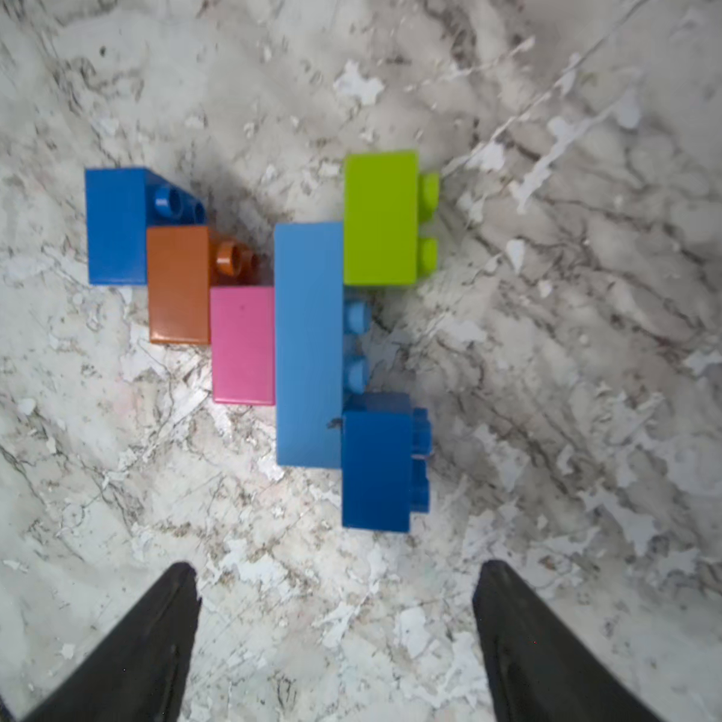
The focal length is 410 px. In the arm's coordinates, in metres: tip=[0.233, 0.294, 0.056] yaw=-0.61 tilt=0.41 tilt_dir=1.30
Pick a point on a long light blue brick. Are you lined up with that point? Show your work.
Long light blue brick: pixel (308, 399)
Where the gripper would land: (349, 498)
Gap right in the picture ≈ -0.009 m
Gap up in the picture ≈ 0.039 m
Picture right, in the arm's axes = (cos(yaw), sin(yaw)) = (cos(-0.61), sin(-0.61)) = (0.820, -0.573)
Picture up, in the arm's axes = (-sin(yaw), cos(yaw)) = (0.573, 0.820)
Move = gap right × picture right + gap up × picture up = -0.009 × (0.820, -0.573) + 0.039 × (0.573, 0.820) = (0.015, 0.037) m
Goal = tip + move = (0.233, 0.294) + (0.015, 0.037) = (0.248, 0.331) m
Length of the move = √(0.015² + 0.037²) = 0.040 m
Lined up (within 0.02 m)? 0.040 ≥ 0.02, so no
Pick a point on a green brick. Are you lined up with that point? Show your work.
Green brick: pixel (379, 218)
Where the gripper would land: (349, 498)
Gap right in the picture ≈ 0.010 m
Gap up in the picture ≈ 0.084 m
Picture right, in the arm's axes = (cos(yaw), sin(yaw)) = (cos(-0.61), sin(-0.61)) = (0.820, -0.573)
Picture up, in the arm's axes = (-sin(yaw), cos(yaw)) = (0.573, 0.820)
Move = gap right × picture right + gap up × picture up = 0.010 × (0.820, -0.573) + 0.084 × (0.573, 0.820) = (0.056, 0.063) m
Goal = tip + move = (0.233, 0.294) + (0.056, 0.063) = (0.289, 0.357) m
Length of the move = √(0.056² + 0.063²) = 0.084 m
Lined up (within 0.02 m)? 0.084 ≥ 0.02, so no
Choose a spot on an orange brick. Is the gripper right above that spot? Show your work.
Orange brick: pixel (178, 284)
Where the gripper would land: (349, 498)
Gap right in the picture ≈ -0.047 m
Gap up in the picture ≈ 0.069 m
Picture right, in the arm's axes = (cos(yaw), sin(yaw)) = (cos(-0.61), sin(-0.61)) = (0.820, -0.573)
Picture up, in the arm's axes = (-sin(yaw), cos(yaw)) = (0.573, 0.820)
Move = gap right × picture right + gap up × picture up = -0.047 × (0.820, -0.573) + 0.069 × (0.573, 0.820) = (0.001, 0.084) m
Goal = tip + move = (0.233, 0.294) + (0.001, 0.084) = (0.234, 0.378) m
Length of the move = √(0.001² + 0.084²) = 0.084 m
Lined up (within 0.02 m)? 0.084 ≥ 0.02, so no
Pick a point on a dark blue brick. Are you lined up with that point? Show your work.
Dark blue brick: pixel (374, 468)
Where the gripper would land: (349, 498)
Gap right in the picture ≈ 0.009 m
Gap up in the picture ≈ 0.022 m
Picture right, in the arm's axes = (cos(yaw), sin(yaw)) = (cos(-0.61), sin(-0.61)) = (0.820, -0.573)
Picture up, in the arm's axes = (-sin(yaw), cos(yaw)) = (0.573, 0.820)
Move = gap right × picture right + gap up × picture up = 0.009 × (0.820, -0.573) + 0.022 × (0.573, 0.820) = (0.020, 0.013) m
Goal = tip + move = (0.233, 0.294) + (0.020, 0.013) = (0.253, 0.307) m
Length of the move = √(0.020² + 0.013²) = 0.024 m
Lined up (within 0.02 m)? 0.024 ≥ 0.02, so no
